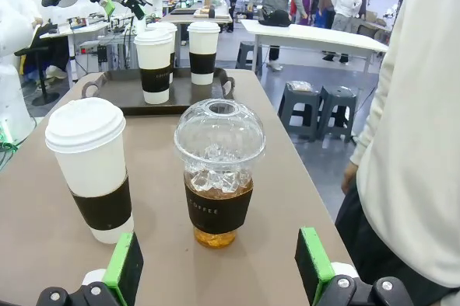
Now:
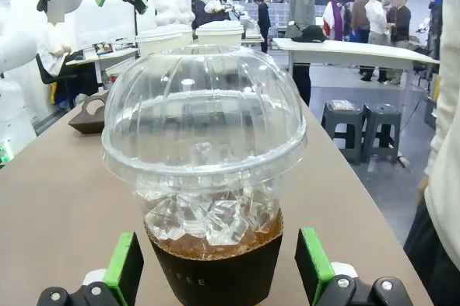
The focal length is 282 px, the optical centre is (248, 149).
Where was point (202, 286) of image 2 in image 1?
[215, 214]
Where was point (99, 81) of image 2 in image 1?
[71, 55]
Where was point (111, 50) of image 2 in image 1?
[84, 25]
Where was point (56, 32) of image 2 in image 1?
[30, 5]
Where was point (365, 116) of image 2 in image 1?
[322, 97]
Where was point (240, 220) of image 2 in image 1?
[235, 181]
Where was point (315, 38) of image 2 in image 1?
[281, 22]
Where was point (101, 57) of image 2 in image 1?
[75, 32]
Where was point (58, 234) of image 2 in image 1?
hidden
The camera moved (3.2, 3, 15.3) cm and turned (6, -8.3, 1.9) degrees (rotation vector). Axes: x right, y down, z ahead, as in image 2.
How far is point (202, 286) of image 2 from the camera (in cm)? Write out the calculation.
In image 1: (215, 214)
Lens distortion: too large to triangulate
Depth by eye ≈ 12.8 cm
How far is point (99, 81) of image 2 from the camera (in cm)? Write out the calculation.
In image 1: (71, 55)
Lens distortion: too large to triangulate
Depth by eye ≈ 213.7 cm
